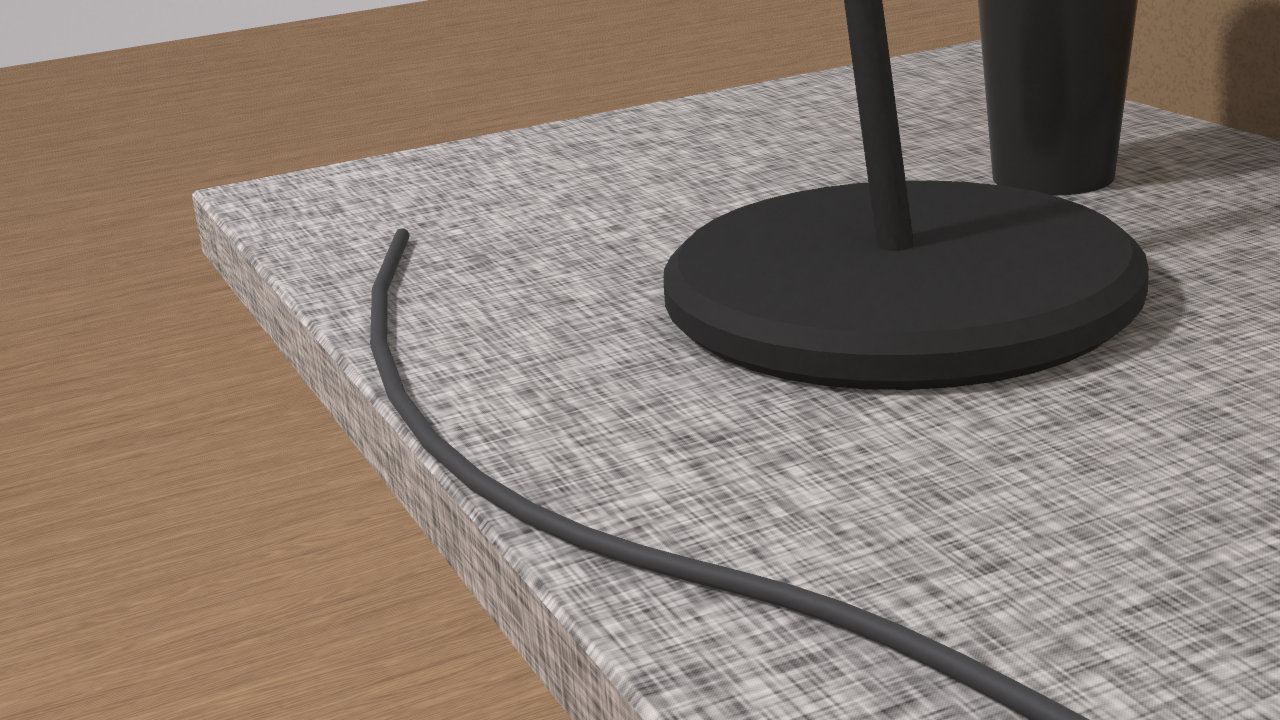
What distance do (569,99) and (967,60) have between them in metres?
2.972

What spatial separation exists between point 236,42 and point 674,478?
441.9cm

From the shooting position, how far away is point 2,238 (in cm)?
311.6

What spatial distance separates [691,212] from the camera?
2.139 feet

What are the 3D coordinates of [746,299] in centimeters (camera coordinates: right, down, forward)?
(3.2, -1.8, 51.2)

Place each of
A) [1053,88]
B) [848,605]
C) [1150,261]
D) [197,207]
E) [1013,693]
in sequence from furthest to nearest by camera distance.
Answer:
[197,207] → [1053,88] → [1150,261] → [848,605] → [1013,693]

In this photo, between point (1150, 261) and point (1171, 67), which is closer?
point (1150, 261)

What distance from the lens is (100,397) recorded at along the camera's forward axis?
2.384 m

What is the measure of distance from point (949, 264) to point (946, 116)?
0.241 metres

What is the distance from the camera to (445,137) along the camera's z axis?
354.5 cm

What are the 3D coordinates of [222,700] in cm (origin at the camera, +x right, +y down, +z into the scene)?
(-40.8, 33.3, 165.5)

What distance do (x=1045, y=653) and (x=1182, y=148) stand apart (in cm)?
37.9

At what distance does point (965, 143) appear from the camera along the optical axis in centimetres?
71.1

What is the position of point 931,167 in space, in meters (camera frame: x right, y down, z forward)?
(0.118, -0.078, 0.683)

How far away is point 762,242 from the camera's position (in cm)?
55.9

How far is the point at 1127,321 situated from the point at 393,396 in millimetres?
219

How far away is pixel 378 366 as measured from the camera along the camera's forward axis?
0.522 metres

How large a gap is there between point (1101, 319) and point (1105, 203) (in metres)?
0.146

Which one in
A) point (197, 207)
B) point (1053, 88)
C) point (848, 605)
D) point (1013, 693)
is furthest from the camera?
point (197, 207)

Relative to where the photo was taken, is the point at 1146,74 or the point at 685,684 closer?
the point at 685,684

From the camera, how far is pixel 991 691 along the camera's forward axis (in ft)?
1.120

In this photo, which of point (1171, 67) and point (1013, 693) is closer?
point (1013, 693)

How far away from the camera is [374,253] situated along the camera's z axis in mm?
634
